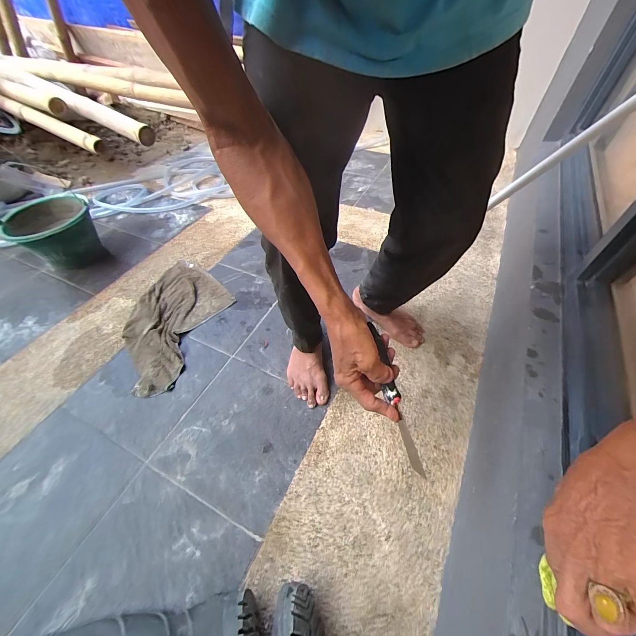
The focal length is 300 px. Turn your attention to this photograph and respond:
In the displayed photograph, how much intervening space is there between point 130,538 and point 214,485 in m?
0.16

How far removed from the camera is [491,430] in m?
0.53

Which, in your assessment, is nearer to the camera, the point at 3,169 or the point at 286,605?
the point at 286,605

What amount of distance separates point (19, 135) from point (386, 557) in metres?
2.20

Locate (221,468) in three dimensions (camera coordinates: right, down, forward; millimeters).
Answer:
(-203, 315, 622)

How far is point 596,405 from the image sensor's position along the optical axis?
0.39 m

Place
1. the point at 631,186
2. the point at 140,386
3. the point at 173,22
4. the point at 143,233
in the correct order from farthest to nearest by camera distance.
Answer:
the point at 143,233 > the point at 631,186 > the point at 140,386 > the point at 173,22

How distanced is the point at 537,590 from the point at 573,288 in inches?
18.67

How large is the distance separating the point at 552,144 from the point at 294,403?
1.22 m

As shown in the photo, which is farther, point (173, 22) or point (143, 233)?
point (143, 233)

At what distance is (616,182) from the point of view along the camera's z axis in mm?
876

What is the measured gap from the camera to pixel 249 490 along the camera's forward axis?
1.957ft

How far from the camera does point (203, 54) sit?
0.25 metres

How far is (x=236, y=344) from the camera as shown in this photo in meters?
0.83

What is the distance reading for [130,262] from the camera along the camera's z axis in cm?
110.9

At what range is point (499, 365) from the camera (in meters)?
0.62

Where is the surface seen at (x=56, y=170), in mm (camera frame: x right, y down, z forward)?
(-1297, -732, 1472)

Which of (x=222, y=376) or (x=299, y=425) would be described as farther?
(x=222, y=376)

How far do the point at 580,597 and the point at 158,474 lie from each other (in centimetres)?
67.5

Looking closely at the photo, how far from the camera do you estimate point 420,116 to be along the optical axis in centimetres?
42.8

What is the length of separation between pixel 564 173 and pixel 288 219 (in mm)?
941

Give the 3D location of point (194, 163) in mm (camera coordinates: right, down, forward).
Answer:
(-667, -835, 1605)

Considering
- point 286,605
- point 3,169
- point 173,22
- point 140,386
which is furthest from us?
point 3,169
